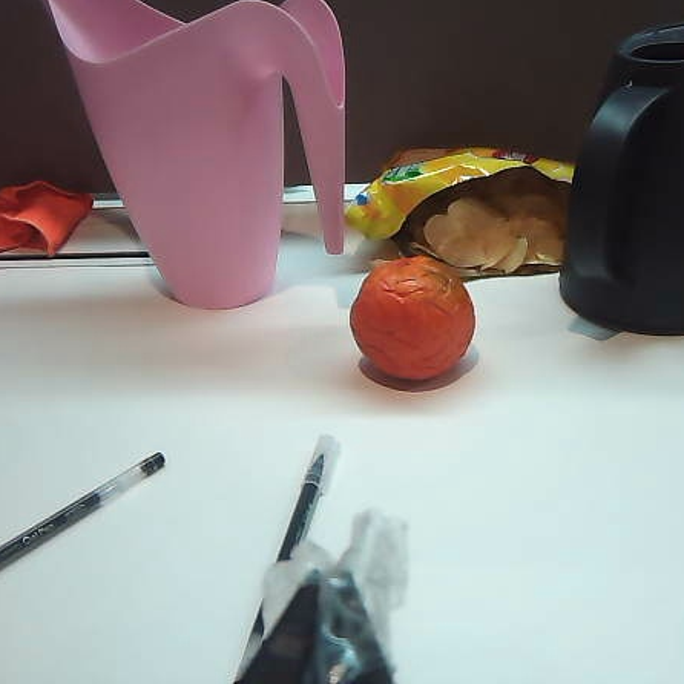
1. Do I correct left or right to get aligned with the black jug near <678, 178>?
right
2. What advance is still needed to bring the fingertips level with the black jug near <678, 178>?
33.2 centimetres
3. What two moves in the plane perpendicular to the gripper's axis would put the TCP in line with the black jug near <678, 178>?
16.8 centimetres right, 6.5 centimetres down
